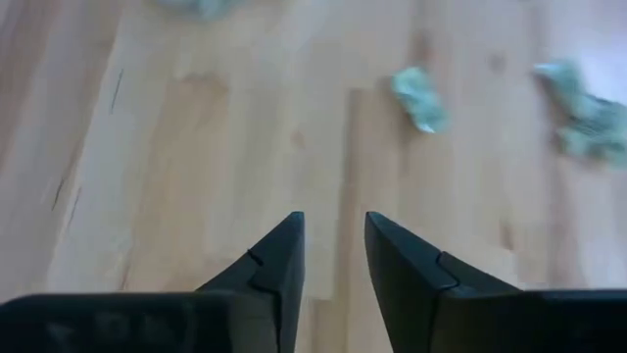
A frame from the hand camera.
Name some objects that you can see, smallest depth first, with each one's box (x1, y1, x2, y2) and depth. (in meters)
- crumpled green paper: [392, 67, 448, 133], 0.247 m
- crumpled green paper: [535, 61, 627, 167], 0.248 m

